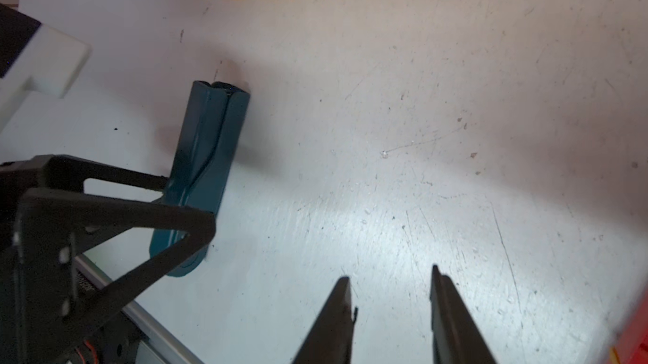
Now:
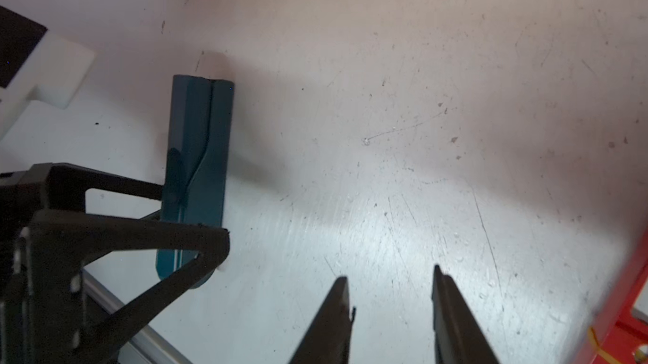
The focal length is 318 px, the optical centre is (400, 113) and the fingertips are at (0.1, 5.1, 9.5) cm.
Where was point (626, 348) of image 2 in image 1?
out of view
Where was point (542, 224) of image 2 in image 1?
[562, 242]
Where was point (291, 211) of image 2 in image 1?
[309, 221]
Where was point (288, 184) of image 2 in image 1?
[306, 194]
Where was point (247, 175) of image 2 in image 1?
[263, 181]
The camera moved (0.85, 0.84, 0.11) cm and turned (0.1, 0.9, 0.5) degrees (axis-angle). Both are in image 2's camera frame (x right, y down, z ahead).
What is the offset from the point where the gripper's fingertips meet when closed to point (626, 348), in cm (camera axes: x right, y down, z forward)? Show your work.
Same point in image 1: out of view, so can't triangulate
Estimated depth ≈ 13.7 cm
Right of the camera ≈ 9.8 cm
Down from the camera ≈ 9.5 cm
From the fingertips = (right, down, depth) - fingertips = (9.8, 9.5, 13.7) - (0.1, 5.1, 9.5) = (9.7, 4.4, 4.2) cm
Between the fingers? no
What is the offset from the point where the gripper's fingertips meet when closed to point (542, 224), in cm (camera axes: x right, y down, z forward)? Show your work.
Same point in image 1: (562, 242)
Lens distortion: small
Without the rotation = (562, 242) rotated by (-0.1, -0.9, -0.5) degrees = (557, 240)
Shift in y = 240 - 224 = 16 px
Pixels from centre = 240 - 113 = 127 px
Depth = (focal length × move down - pixels from centre × move ahead) / shift = (318 × 0.84 - 127 × 0.11) / 16 = (267.12 - 13.97) / 16 = 253.15 / 16 = 15.8 cm
Right of the camera ≈ 7.1 cm
Down from the camera ≈ 5.2 cm
From the fingertips = (right, down, depth) - fingertips = (7.1, 5.2, 15.8) - (0.1, 5.1, 9.5) = (7.0, 0.1, 6.3) cm
Between the fingers? no
